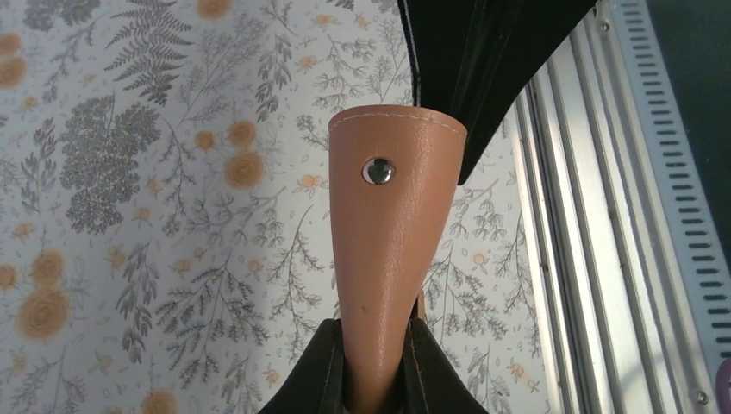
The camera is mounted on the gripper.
Compute the depth of the surface at (671, 86) in camera coordinates. Answer in cm.
37.0
From the camera, how far is the surface at (66, 146), in cm?
38.4
In this picture, how far from the camera is the surface at (684, 176), in cm?
34.3
So is the surface at (271, 366) further from the camera than 20 cm, would you say? Reply YES or NO.
YES.
Say the depth of the surface at (250, 229). Answer in cm.
34.9
depth of the surface at (23, 227)
Answer in cm.
36.0
What is the distance between the camera and the surface at (659, 27), in cm?
39.0
